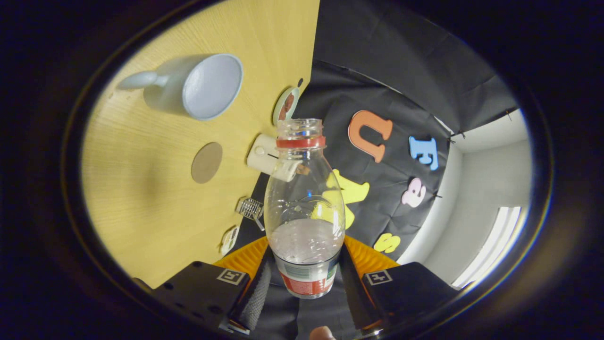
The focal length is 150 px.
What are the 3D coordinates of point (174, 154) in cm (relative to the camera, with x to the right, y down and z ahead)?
(-25.6, -4.7, 21.6)

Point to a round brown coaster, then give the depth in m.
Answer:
(206, 162), 0.334 m

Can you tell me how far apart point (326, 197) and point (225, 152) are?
0.418 meters

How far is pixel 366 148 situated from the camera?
2.945 ft

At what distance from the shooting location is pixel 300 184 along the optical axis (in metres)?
0.094

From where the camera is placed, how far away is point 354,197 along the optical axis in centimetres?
90.8

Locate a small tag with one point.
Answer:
(230, 240)

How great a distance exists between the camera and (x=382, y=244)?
1.001 m

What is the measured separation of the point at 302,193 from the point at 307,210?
0.042ft

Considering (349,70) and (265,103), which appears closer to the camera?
(265,103)

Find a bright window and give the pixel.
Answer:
(490, 250)

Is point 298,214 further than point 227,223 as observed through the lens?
No

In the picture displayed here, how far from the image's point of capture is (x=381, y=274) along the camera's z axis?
0.214ft

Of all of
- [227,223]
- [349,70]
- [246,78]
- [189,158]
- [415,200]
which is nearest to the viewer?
[189,158]

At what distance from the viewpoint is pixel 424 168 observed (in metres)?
1.000

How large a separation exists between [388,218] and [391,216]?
0.103 feet

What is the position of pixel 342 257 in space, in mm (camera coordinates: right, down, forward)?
(30, 77, 109)

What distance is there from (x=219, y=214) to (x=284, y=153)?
0.571 metres

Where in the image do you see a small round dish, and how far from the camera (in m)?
(285,106), 0.581 m

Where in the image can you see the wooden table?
[137,198]

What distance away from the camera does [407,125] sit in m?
0.942

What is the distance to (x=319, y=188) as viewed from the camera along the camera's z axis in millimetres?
96

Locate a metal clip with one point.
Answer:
(250, 208)
